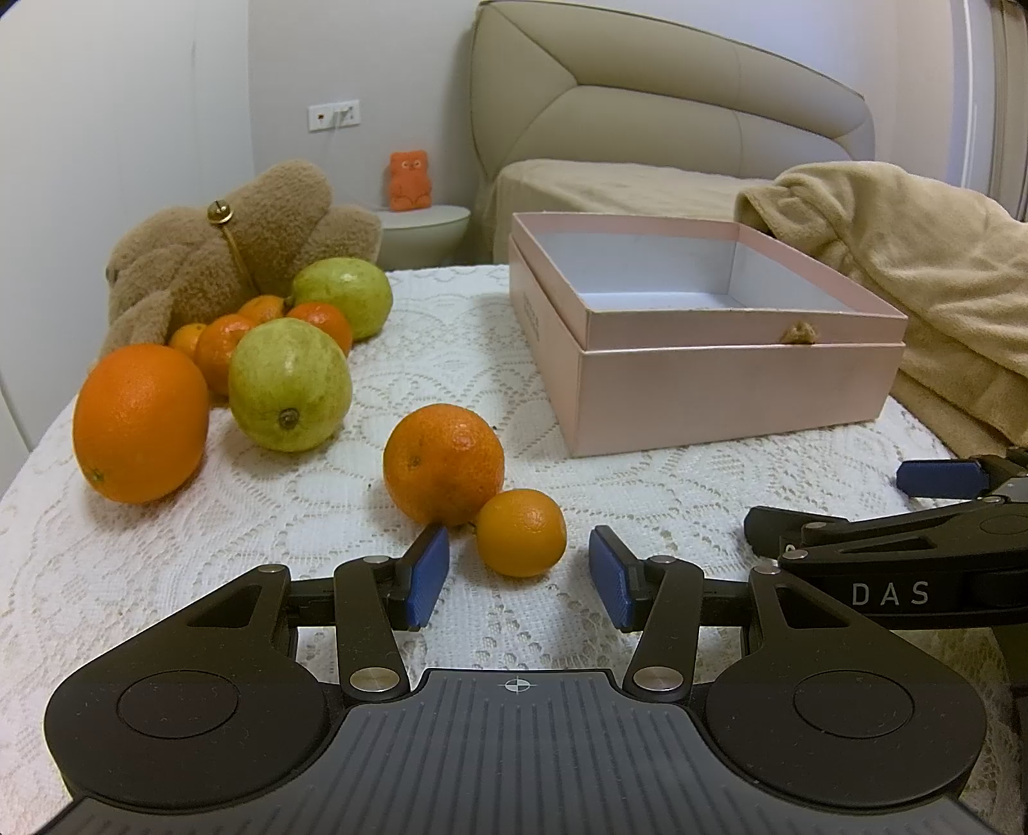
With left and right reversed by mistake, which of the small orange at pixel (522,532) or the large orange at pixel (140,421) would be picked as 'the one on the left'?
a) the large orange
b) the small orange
b

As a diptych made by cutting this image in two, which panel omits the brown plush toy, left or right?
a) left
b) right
b

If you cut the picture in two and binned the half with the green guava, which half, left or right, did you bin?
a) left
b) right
a

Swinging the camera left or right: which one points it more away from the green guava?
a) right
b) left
a

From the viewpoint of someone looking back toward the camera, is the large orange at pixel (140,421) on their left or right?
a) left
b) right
b

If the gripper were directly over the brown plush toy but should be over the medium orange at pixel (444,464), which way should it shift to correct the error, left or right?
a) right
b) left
a

